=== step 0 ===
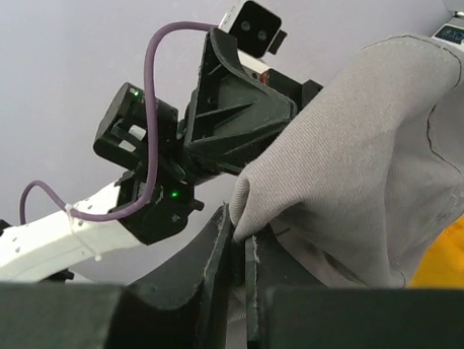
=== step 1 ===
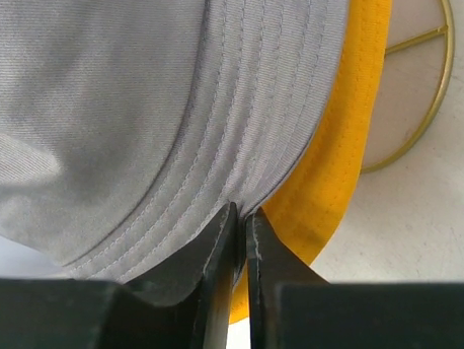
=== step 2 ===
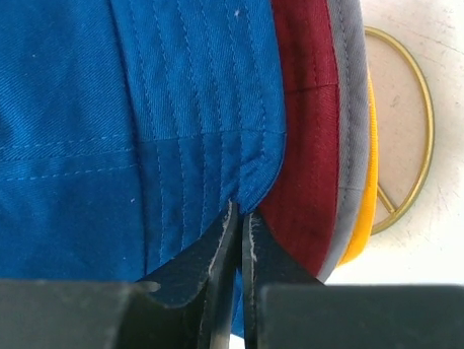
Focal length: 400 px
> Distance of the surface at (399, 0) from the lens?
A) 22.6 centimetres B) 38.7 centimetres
A
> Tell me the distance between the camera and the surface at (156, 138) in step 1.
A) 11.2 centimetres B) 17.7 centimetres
B
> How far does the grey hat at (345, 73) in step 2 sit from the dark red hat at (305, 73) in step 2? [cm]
1.2 centimetres
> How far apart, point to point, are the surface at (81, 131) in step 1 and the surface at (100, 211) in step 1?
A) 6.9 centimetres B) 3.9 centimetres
B
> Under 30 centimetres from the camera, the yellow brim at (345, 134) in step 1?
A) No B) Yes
B
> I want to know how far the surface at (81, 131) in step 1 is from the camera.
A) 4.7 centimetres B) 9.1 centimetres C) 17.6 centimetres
C
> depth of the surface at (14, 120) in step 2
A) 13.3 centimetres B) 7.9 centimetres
A
